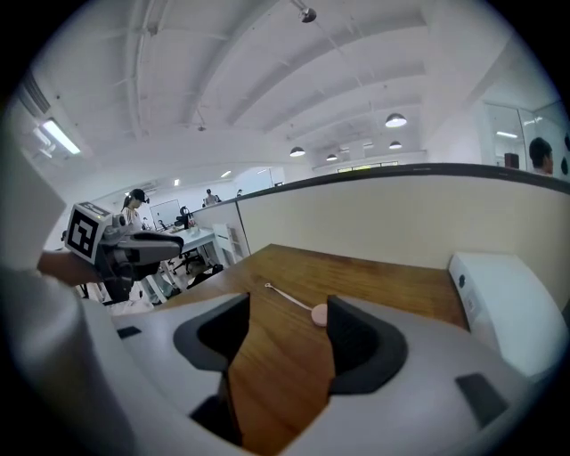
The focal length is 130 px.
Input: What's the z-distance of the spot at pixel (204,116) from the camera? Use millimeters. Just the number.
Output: 2574
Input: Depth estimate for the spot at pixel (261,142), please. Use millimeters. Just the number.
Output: 4273
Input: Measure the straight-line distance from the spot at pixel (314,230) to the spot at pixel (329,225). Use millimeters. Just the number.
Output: 65
